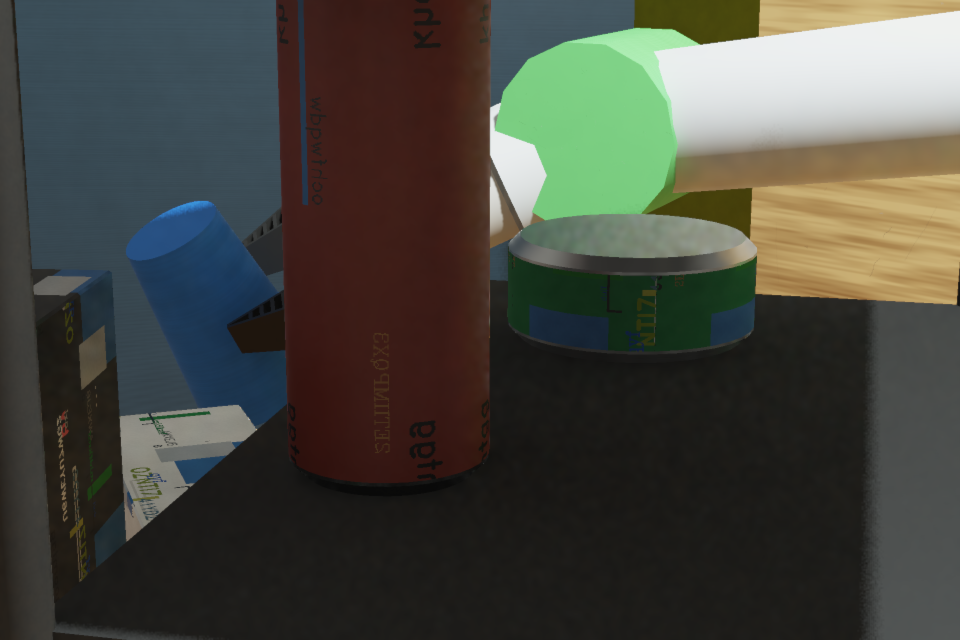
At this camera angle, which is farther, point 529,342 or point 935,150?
point 935,150

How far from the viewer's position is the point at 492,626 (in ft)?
1.134

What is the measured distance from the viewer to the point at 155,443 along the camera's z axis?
702 millimetres

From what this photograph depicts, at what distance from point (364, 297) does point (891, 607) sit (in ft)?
0.467

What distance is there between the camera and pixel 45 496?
1.104 ft

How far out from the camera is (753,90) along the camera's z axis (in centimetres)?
81.6

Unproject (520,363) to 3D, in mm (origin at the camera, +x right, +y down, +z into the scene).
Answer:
(13, 14, 541)

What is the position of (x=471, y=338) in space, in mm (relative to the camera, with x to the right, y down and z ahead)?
(-2, 5, 418)

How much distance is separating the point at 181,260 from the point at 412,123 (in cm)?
50.5

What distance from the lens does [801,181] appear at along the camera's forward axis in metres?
0.836

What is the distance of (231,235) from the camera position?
902 mm

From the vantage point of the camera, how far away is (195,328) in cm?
89.6

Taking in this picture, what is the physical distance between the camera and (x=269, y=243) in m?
0.955

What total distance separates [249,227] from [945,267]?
6.026ft

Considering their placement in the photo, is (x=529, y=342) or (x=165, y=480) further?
(x=165, y=480)

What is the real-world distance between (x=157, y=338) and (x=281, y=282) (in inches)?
9.26

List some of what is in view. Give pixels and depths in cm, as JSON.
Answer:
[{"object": "cup", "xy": [201, 304], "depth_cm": 89.0}]

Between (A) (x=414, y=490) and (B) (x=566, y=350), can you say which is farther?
(B) (x=566, y=350)
